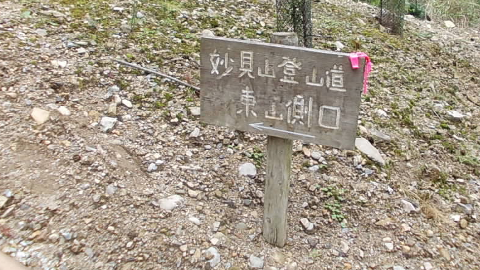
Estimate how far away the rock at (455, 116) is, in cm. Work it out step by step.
Edges: (446, 113), (465, 118)
Actual span ≈ 13.6 cm
Span in pixels = √((465 − 446)² + (118 − 113)²) = 20 px
Focal length ≈ 500 px
Depth = focal length × actual span ÷ span in pixels = 500 × 13.6 ÷ 20 = 340.0 cm
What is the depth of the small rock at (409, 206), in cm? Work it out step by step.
Edges: (400, 201), (418, 210)
Actual span ≈ 9.8 cm
Span in pixels = √((418 − 400)² + (210 − 201)²) = 20 px
Depth = focal length × actual span ÷ span in pixels = 500 × 9.8 ÷ 20 = 245.0 cm
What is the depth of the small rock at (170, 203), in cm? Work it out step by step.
Edges: (159, 206), (183, 199)
Actual span ≈ 11.2 cm
Span in pixels = √((183 − 159)² + (206 − 199)²) = 25 px
Depth = focal length × actual span ÷ span in pixels = 500 × 11.2 ÷ 25 = 224.0 cm
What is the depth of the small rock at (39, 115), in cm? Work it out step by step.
Edges: (30, 114), (50, 114)
Actual span ≈ 10.3 cm
Span in pixels = 50 − 30 = 20 px
Depth = focal length × actual span ÷ span in pixels = 500 × 10.3 ÷ 20 = 257.5 cm
